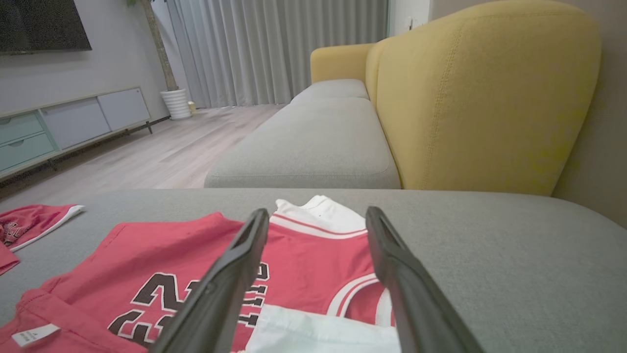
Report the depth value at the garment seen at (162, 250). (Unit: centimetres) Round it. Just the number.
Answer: 30
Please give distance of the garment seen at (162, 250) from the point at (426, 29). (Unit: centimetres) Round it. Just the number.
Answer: 77
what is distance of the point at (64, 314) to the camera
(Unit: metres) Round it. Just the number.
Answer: 0.25
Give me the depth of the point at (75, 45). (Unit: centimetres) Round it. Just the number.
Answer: 206
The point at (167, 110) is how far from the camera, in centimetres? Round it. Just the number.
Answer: 329
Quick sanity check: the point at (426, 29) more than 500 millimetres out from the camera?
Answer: Yes.
